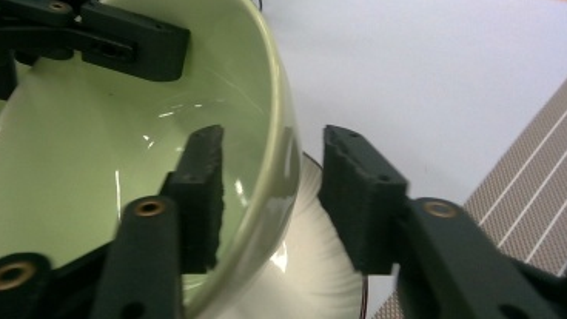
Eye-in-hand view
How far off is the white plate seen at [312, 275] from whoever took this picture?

About 7.1 inches from the camera.

